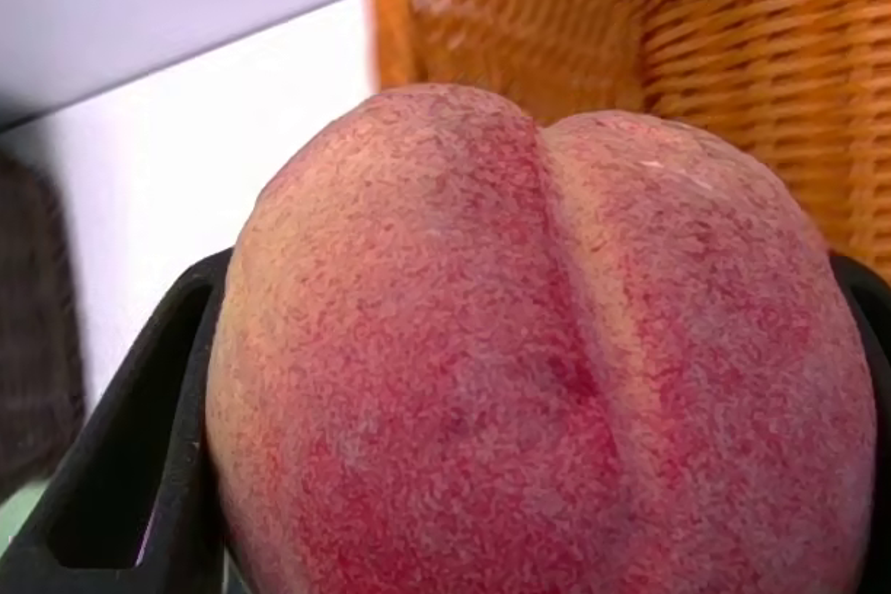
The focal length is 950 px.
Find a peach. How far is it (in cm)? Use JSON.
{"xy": [540, 399], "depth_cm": 7.4}
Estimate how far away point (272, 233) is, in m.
0.087
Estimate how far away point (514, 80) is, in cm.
24.3
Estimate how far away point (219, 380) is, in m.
0.087
